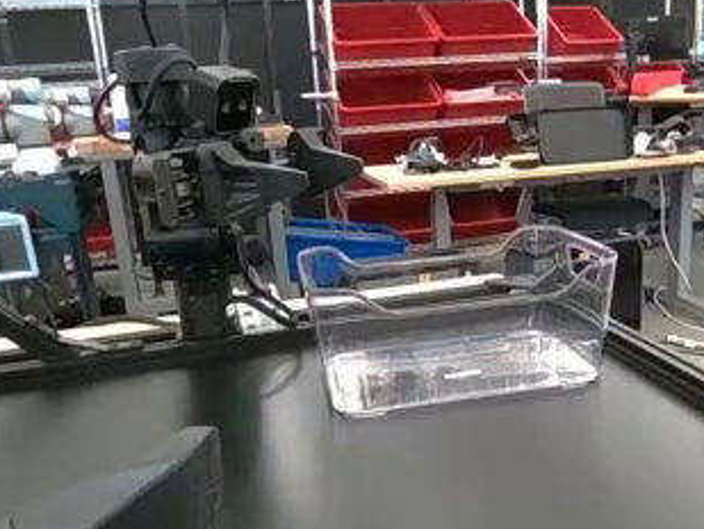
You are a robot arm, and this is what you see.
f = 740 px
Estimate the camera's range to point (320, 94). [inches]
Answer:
Maybe 133.4 inches.
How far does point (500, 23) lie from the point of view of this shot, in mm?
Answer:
3457 millimeters.
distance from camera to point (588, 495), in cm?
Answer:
I'd estimate 44.4 centimeters.
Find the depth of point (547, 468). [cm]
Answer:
Its depth is about 48.1 centimeters.
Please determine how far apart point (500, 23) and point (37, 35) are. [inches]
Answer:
~86.0 inches
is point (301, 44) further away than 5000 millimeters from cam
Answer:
No
